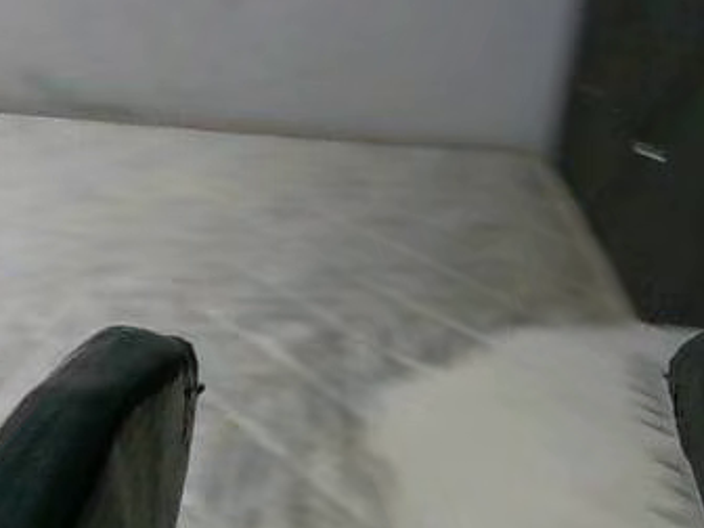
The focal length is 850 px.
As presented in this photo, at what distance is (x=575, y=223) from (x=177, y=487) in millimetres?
1095

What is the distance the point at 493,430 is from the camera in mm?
536

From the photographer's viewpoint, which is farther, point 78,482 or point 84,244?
point 84,244

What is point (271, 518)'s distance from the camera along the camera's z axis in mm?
642

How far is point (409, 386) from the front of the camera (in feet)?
2.168

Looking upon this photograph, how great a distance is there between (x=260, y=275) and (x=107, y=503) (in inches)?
35.27

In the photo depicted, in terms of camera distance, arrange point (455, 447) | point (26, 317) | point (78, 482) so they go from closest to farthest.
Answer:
point (78, 482)
point (455, 447)
point (26, 317)

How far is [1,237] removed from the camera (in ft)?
3.284

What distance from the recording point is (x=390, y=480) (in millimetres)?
568

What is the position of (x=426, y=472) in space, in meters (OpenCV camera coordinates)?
(0.048, 0.135, 0.543)

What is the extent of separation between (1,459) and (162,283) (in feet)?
2.885

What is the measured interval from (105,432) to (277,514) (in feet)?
1.973

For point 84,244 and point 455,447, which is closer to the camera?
point 455,447

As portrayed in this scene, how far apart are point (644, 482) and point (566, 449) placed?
2.07 inches

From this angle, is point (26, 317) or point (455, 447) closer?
point (455, 447)

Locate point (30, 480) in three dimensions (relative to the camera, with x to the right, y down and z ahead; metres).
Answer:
(-0.025, 0.017, 0.066)

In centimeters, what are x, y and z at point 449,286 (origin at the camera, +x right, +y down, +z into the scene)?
(11.1, 2.6, 96.6)

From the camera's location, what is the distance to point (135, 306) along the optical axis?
888 millimetres

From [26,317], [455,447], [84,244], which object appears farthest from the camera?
[84,244]

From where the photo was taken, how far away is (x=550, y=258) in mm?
1043

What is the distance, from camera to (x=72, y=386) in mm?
79

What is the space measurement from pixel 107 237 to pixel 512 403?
622 mm

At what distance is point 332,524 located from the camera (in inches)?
25.18
